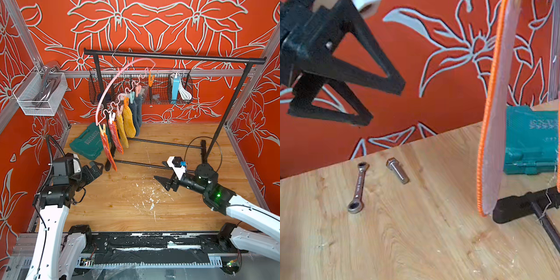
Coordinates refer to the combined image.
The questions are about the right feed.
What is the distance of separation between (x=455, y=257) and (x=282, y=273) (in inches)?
9.21

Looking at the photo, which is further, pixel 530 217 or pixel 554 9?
pixel 554 9

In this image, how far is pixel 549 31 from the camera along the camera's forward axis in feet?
2.50

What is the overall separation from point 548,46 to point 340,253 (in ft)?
2.24

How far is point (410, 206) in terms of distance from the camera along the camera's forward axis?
528mm

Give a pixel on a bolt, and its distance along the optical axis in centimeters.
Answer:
[397,170], 60.4 centimeters

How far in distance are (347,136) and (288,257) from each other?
0.30 m

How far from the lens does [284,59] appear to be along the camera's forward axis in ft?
0.97

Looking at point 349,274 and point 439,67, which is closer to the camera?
point 349,274

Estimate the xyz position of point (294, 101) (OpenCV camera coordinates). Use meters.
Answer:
(-0.119, -0.034, 0.363)

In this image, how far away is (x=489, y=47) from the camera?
0.74m

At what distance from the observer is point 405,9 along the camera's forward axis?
66.5 cm

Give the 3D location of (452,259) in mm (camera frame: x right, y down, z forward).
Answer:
(46, 158, 411)

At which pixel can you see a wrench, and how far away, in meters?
(358, 193), 0.577 meters

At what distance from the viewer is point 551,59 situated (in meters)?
0.80

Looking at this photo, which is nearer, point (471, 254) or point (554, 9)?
point (471, 254)

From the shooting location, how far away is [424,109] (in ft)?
2.49

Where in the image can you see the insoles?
[499, 98]

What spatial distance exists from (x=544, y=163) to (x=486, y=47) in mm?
346

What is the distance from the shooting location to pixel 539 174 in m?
0.53
